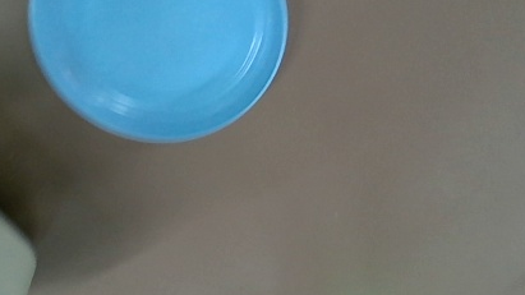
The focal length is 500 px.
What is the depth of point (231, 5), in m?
0.397
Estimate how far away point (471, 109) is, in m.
0.479
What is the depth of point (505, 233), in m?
0.570
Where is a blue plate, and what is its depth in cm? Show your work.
Position in the image: (157, 8)
Edge pixels: (30, 18), (286, 18)
Size in pixels = 286 − 30 = 256 px
Real size ≈ 20.0 cm
Distance from the camera = focal length × real size / size in pixels = 500 × 20.0 / 256 = 39.1 cm
